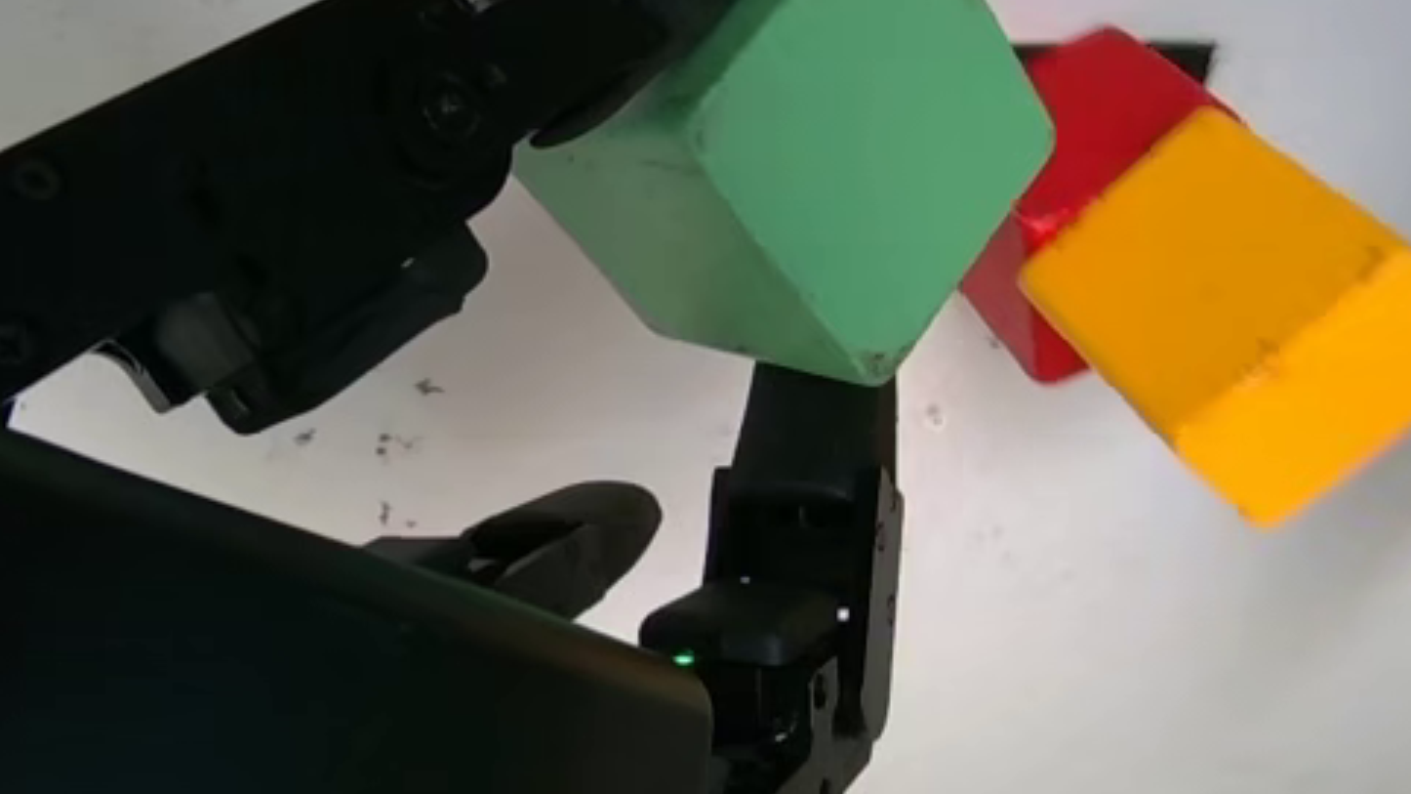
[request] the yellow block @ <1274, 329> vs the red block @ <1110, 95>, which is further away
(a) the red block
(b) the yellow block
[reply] (a)
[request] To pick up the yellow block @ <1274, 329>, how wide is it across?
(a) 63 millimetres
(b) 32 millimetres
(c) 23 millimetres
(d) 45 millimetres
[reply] (d)
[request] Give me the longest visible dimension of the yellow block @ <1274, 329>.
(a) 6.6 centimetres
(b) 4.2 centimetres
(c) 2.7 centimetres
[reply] (a)
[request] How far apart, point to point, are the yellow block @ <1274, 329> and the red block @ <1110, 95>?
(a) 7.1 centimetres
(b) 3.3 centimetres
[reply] (a)
